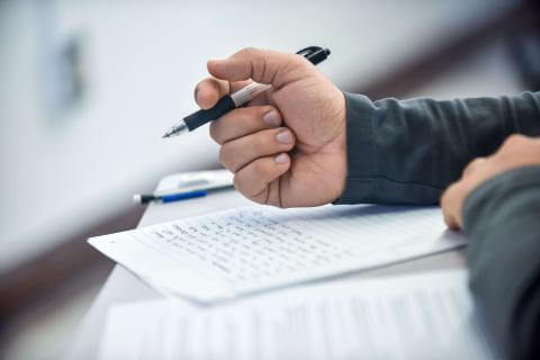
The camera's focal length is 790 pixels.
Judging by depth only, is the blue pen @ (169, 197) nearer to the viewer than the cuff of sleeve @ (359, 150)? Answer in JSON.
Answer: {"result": false}
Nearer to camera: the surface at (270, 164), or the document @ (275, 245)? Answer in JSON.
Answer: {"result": "document @ (275, 245)"}
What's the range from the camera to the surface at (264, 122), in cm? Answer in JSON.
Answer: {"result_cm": 70.2}
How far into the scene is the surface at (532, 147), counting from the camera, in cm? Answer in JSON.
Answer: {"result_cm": 54.5}
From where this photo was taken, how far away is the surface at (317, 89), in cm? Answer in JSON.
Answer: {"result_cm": 69.9}
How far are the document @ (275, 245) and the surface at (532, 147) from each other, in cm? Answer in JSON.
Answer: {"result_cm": 19.7}
